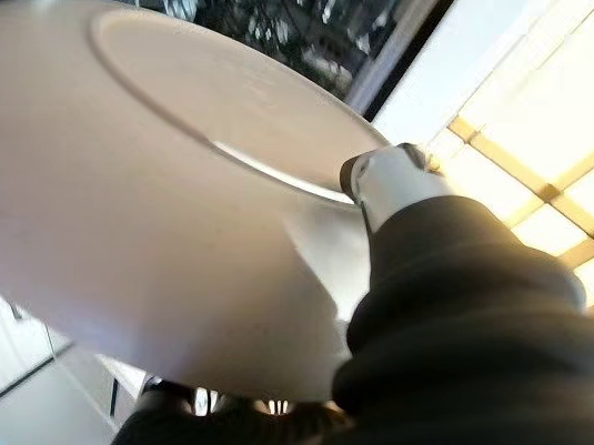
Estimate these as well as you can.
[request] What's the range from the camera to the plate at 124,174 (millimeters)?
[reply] 78 mm.
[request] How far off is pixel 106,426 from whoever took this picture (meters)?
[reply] 1.459 m.
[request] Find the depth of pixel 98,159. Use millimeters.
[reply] 77 mm.
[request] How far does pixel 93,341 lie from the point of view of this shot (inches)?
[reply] 3.0 in.
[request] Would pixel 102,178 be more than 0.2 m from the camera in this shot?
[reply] No.
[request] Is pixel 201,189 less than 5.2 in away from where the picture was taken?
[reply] Yes.
